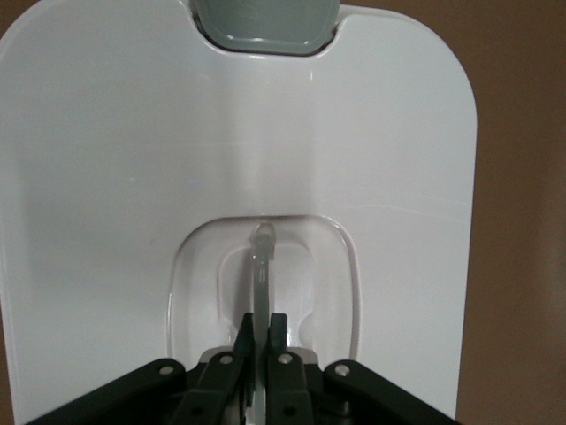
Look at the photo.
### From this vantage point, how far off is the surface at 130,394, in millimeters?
98 millimeters

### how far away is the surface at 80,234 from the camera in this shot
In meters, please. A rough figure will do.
0.16 meters

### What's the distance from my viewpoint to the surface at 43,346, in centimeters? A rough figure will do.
16 centimeters

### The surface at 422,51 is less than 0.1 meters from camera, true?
no

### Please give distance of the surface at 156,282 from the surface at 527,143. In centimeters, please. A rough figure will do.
41 centimeters

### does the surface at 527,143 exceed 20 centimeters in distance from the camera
yes

